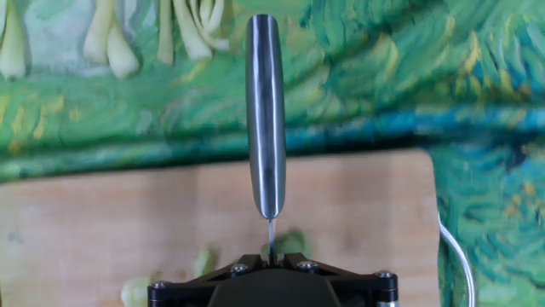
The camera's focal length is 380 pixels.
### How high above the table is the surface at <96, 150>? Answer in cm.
About 2.1 cm

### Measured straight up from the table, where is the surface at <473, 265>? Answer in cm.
About 0.0 cm

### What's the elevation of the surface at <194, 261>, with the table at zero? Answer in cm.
About 1.8 cm

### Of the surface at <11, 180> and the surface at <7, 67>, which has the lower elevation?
The surface at <7, 67>

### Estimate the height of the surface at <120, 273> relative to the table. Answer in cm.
About 1.8 cm

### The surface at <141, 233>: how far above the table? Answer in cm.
About 1.7 cm

